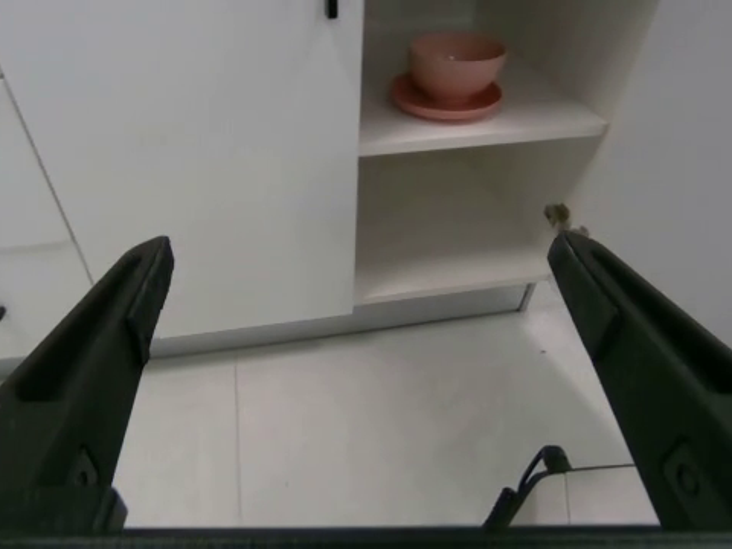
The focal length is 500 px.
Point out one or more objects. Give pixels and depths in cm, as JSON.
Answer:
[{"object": "pink bowl", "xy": [456, 64], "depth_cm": 71.5}, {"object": "pink plate", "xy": [444, 104], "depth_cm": 75.1}]

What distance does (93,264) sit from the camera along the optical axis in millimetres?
675

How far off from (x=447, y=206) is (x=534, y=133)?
31.9cm

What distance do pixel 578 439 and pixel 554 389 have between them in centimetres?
9.7

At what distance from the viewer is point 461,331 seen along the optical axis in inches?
38.37

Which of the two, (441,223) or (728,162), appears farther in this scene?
(441,223)

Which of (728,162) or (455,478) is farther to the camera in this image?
(455,478)

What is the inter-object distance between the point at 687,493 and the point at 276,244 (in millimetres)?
673

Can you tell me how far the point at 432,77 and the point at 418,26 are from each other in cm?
41.6

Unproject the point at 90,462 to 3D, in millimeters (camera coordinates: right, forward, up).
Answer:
(-45, 79, -31)

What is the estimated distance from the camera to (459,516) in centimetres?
71.1

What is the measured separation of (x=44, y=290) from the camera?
2.257 ft

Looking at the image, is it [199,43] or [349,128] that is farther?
[349,128]

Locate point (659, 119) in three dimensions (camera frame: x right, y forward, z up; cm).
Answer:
(37.6, 67.4, 19.9)

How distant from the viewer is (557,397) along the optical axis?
2.883ft

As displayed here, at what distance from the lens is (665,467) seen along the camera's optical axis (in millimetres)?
89

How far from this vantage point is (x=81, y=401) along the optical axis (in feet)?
0.248

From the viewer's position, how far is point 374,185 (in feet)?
3.523
